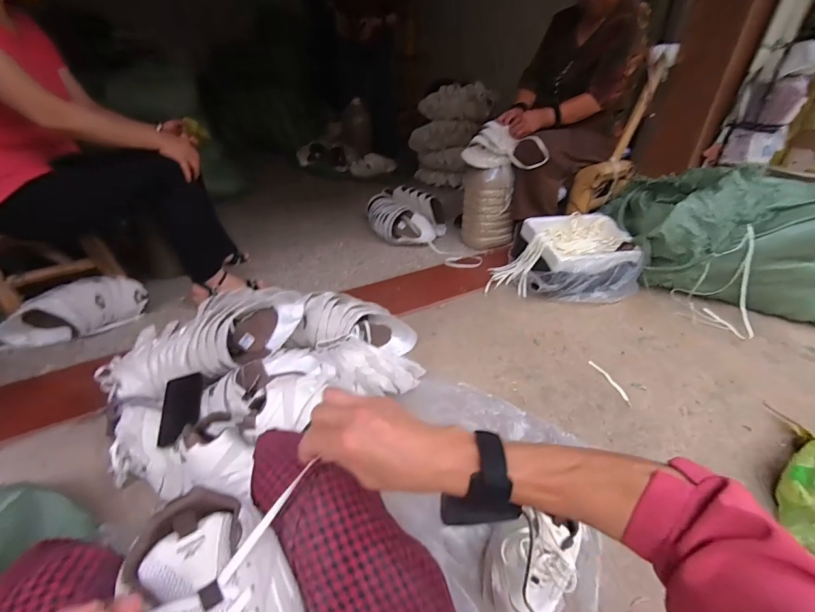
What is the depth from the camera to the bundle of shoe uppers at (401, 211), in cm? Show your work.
Opposite edges: (366, 215), (444, 215)
Physical span parallel to the image plane ≈ 34.7 cm
Span in the image = 444 − 366 = 78 px
Focal length ≈ 390 px
Depth = focal length × physical span / span in the image = 390 × 34.7 / 78 = 173.5 cm
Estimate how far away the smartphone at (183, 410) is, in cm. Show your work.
Opposite edges: (185, 375), (174, 444)
Physical span parallel to the image plane ≈ 14.6 cm
Span in the image = √((185 − 174)² + (444 − 375)²) = 70 px
Depth = focal length × physical span / span in the image = 390 × 14.6 / 70 = 81.3 cm
